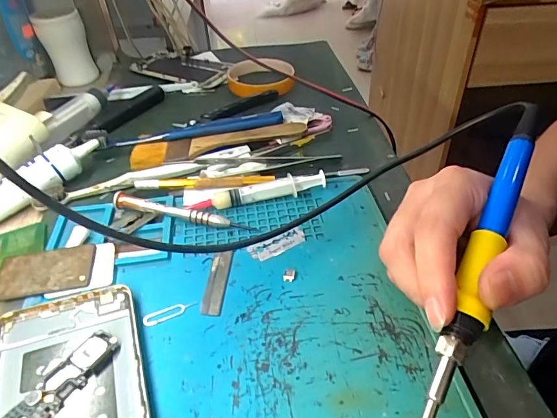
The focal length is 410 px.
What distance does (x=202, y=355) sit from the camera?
23.3 cm

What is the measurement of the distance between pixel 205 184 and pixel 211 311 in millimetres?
124

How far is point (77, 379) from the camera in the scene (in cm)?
21.8

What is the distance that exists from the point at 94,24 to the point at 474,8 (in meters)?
0.609

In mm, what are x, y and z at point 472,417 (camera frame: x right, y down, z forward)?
(95, 102, 196)

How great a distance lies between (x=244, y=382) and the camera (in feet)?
0.719

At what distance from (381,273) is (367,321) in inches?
1.50

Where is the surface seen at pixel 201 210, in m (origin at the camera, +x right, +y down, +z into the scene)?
(-0.060, 0.001, 0.322)

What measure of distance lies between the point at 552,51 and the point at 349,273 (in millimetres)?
724

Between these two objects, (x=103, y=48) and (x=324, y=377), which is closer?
(x=324, y=377)

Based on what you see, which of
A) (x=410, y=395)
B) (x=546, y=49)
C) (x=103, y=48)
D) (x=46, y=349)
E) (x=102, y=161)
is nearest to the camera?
(x=410, y=395)

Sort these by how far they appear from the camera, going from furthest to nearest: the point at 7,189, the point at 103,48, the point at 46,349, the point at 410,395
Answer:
the point at 103,48 → the point at 7,189 → the point at 46,349 → the point at 410,395

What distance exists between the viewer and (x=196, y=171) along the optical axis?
0.362 m

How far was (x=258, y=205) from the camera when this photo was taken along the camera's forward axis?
1.071 ft

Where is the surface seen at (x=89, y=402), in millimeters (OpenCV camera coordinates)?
(-97, 99, 212)

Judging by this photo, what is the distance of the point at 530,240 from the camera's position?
19.6 cm

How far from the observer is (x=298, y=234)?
29.9 cm

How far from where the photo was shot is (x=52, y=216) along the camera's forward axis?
0.342m

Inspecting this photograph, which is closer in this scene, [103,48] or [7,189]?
[7,189]

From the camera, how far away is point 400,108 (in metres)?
1.211

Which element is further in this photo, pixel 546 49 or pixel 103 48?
pixel 546 49

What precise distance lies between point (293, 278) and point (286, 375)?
6.6 cm

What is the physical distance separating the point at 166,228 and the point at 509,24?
0.702 metres
